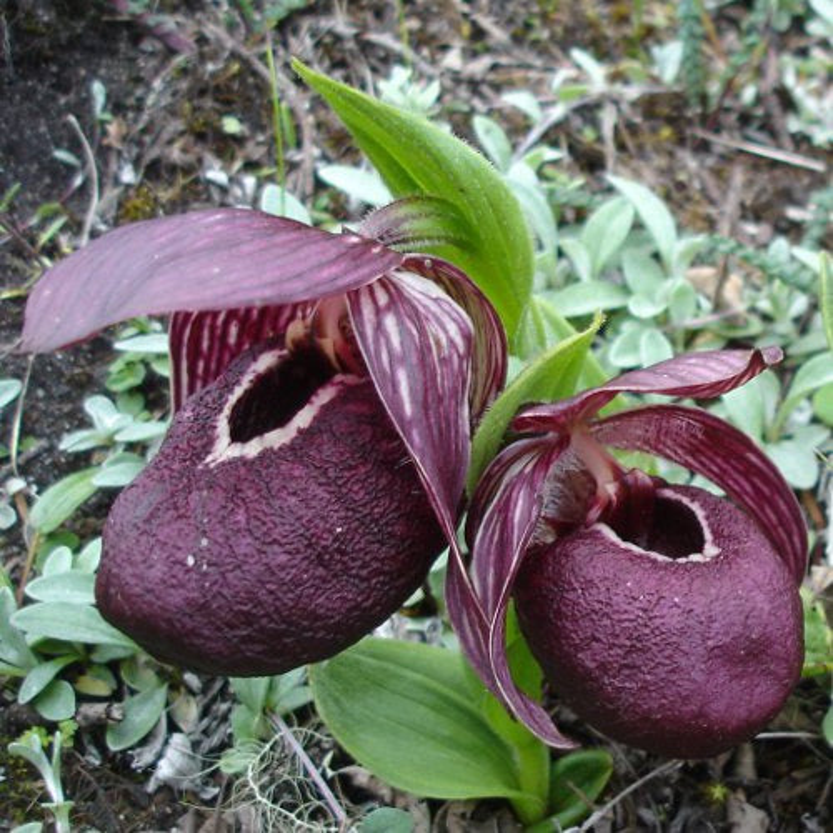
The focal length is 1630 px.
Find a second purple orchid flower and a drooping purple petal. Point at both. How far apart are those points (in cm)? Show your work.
Second purple orchid flower: at (638, 565), depth ≈ 26.1 cm
Drooping purple petal: at (195, 272), depth ≈ 23.6 cm
Difference across the image ≈ 8.1 cm
Depth difference = 26.1 - 23.6 = 2.5 cm
Straight-line distance = √(difference across the image² + depth difference²) = √(8.1² + 2.5²) = 8.5 cm
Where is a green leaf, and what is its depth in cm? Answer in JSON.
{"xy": [450, 180], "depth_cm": 28.0}
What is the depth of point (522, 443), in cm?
27.8
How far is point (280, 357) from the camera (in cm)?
28.7
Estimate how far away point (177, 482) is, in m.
0.259
